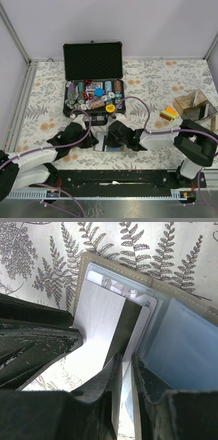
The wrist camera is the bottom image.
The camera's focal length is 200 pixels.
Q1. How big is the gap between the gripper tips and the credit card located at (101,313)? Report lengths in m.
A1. 0.038

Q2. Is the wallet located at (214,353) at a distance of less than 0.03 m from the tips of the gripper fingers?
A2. No

